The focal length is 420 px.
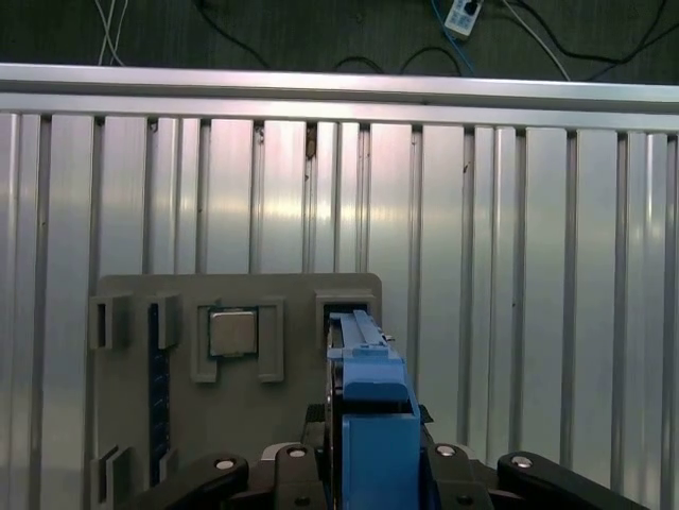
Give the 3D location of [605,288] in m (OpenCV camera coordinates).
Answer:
(0.206, 0.022, 0.321)

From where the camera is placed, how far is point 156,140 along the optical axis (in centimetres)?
32.0

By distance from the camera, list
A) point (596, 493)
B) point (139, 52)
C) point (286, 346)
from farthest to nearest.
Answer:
point (139, 52)
point (286, 346)
point (596, 493)

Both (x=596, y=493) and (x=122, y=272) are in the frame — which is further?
(x=122, y=272)

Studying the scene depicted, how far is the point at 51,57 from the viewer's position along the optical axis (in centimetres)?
116.3

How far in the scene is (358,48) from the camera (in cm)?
117.0

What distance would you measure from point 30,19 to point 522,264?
1.470 m

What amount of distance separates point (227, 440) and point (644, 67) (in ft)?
4.863

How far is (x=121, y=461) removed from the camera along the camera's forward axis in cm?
29.1

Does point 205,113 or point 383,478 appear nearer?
point 383,478

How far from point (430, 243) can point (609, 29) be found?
51.29 inches

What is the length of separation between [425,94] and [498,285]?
0.155 meters

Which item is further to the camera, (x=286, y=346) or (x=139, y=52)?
(x=139, y=52)

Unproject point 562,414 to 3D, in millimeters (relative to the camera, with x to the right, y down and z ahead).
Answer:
(174, 119, 322)

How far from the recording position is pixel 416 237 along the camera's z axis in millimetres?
322

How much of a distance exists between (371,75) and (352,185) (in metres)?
0.084

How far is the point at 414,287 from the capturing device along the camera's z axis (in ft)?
1.049

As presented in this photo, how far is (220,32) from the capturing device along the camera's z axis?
116.3cm

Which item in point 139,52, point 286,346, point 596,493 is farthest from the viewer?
point 139,52

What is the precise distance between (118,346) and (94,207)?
0.352 feet

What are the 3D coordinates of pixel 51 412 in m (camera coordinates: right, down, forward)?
(-0.213, 0.114, 0.311)

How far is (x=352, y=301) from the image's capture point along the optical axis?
0.285 metres

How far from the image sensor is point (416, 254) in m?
0.321
